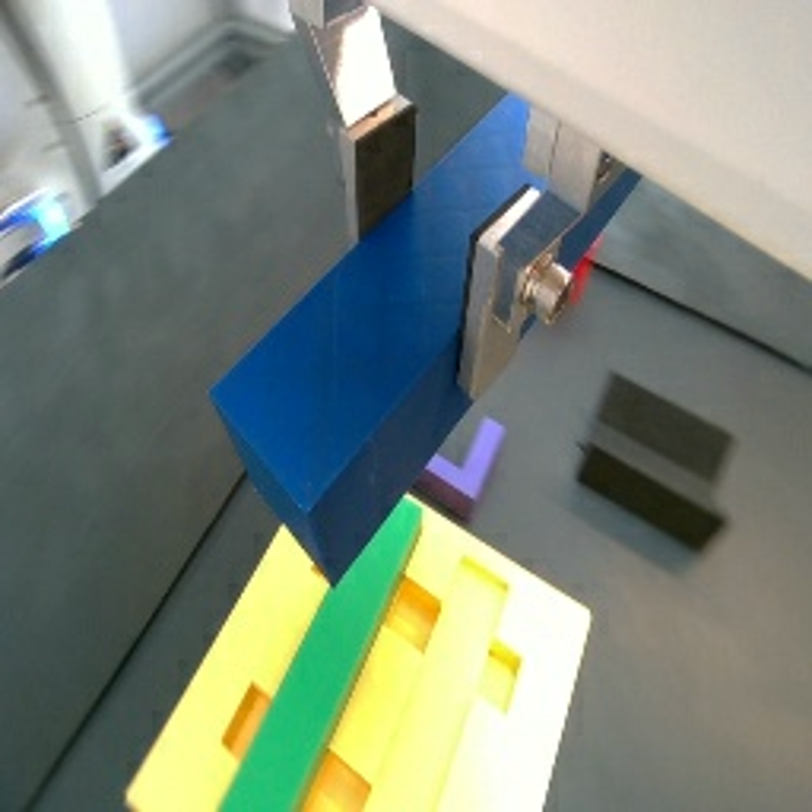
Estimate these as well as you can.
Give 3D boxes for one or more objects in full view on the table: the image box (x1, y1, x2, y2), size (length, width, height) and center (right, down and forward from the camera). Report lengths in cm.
- black block: [577, 374, 733, 546]; [11.7, 9.1, 4.6]; [23.2, 3.5, 46.4] cm

